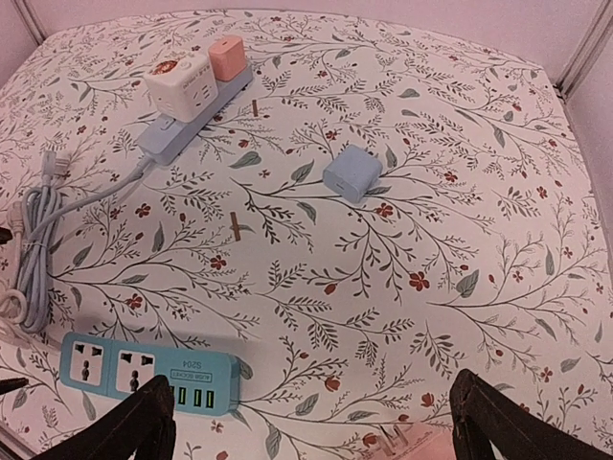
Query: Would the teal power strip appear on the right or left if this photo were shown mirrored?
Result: right
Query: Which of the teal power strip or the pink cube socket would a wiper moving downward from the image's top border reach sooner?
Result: the pink cube socket
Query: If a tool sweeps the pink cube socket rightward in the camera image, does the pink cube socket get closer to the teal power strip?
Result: no
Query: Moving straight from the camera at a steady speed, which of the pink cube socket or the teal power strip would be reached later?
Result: the pink cube socket
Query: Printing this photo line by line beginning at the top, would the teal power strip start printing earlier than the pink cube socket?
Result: no
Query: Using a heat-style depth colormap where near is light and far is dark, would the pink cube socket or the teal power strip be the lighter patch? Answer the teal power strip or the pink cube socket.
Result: the teal power strip
